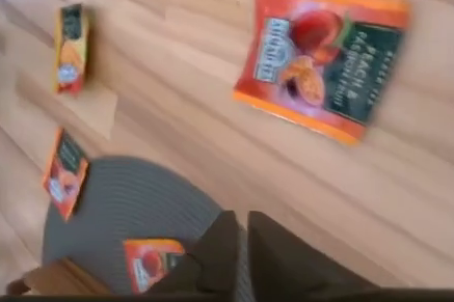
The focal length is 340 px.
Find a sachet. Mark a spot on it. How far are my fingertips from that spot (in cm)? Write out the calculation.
Where the fingertips would meet: pixel (243, 225), depth: about 10.9 cm
Sachet: pixel (323, 62), depth: about 16.6 cm
Forward = object depth - fingertip depth = 16.6 - 10.9 = 5.7 cm
Right of the fingertips: about 4.5 cm
Down from the fingertips: about -7.1 cm
Straight-line distance = sqrt(forward^2 + right^2 + down^2) = sqrt(5.7^2 + 4.5^2 + (-7.1)^2) = 10.2 cm
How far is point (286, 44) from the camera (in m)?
0.168
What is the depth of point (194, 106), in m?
0.226
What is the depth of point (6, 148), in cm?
43.3
